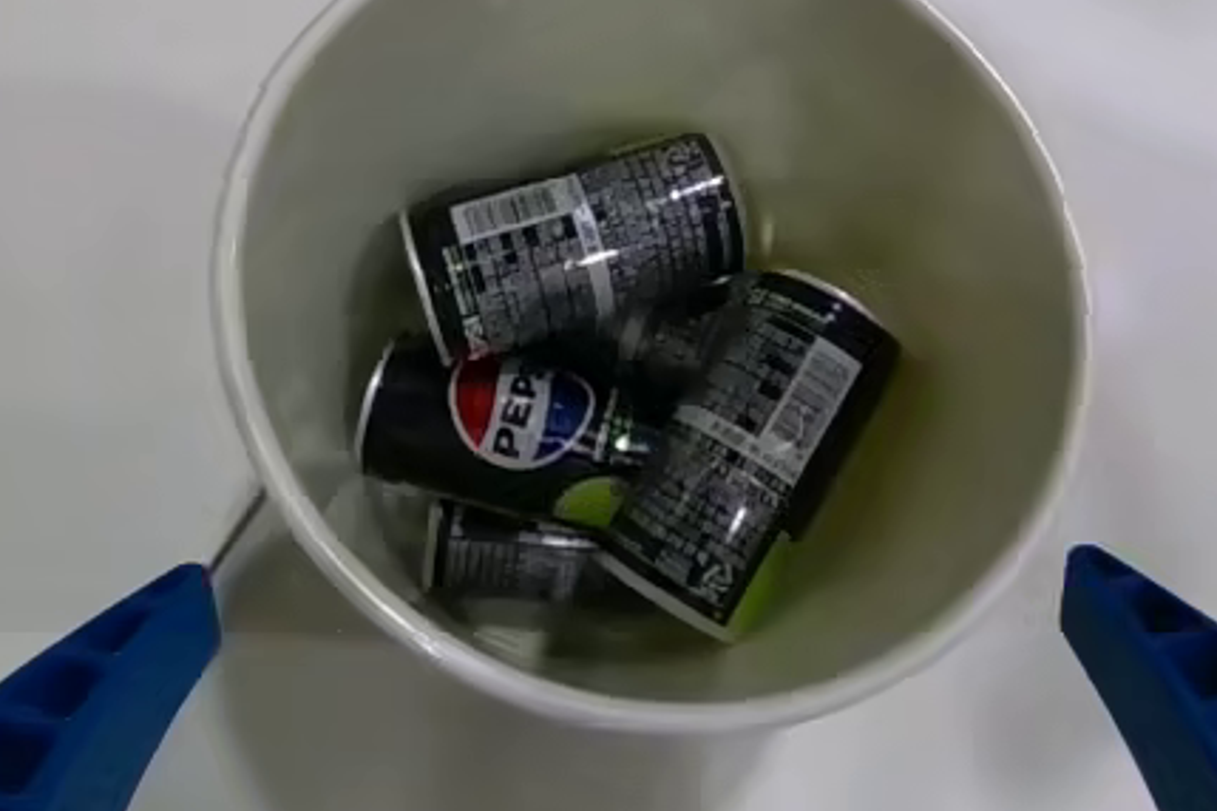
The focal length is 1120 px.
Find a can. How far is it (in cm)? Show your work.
Location: (568, 233)
Edge pixels: (418, 286), (741, 207)
Apparent size = sqrt((741 - 418)**2 + (286 - 207)**2) = 333 px
Real size ~ 10.6 cm
Distance = focal length * real size / apparent size = 1120 * 10.6 / 333 = 35.7 cm
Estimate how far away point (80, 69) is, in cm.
49.5
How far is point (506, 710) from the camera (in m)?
0.428
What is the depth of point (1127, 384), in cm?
52.9
